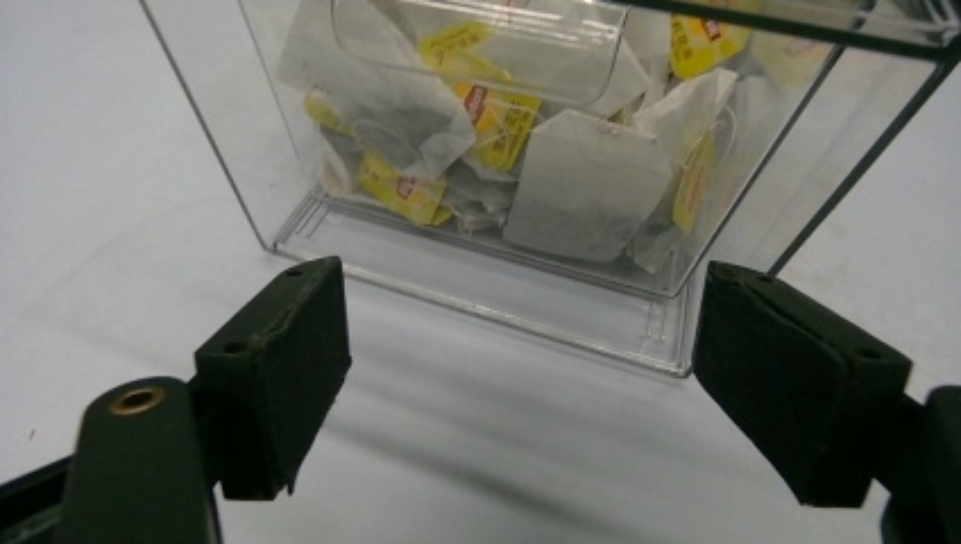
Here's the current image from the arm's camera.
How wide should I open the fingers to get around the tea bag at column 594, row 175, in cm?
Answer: 4.0 centimeters
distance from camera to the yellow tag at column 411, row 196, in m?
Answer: 0.173 meters
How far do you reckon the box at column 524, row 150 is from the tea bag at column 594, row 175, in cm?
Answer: 2.1 centimeters
